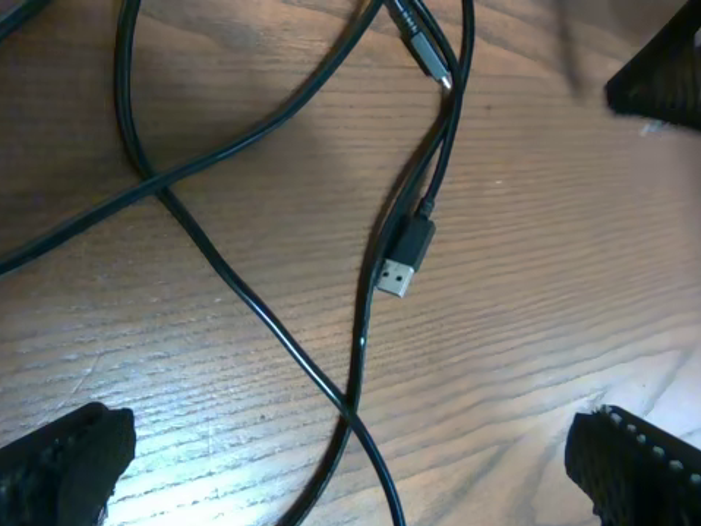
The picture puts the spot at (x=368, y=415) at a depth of 191 mm.
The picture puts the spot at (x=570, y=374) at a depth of 261 mm.
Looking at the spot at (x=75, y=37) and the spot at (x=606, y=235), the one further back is the spot at (x=606, y=235).
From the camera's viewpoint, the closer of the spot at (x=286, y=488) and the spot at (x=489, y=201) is the spot at (x=286, y=488).
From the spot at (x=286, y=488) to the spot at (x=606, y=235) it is 229 mm.
